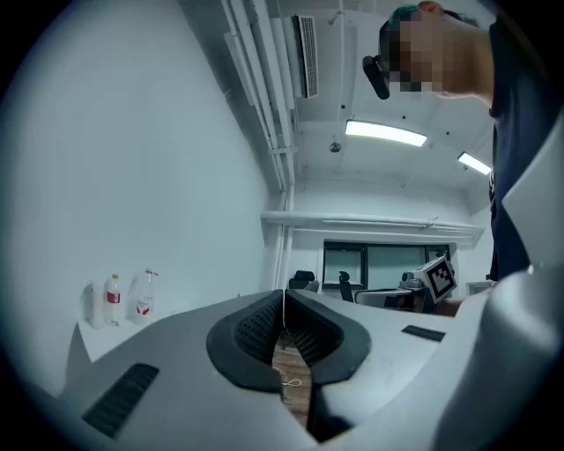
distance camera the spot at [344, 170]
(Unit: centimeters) 281.7
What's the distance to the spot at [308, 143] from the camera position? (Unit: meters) 2.308
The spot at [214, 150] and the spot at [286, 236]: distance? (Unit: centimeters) 190.6
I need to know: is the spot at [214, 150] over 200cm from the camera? no
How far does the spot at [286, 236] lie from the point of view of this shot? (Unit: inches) 101.9
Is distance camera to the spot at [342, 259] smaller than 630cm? yes
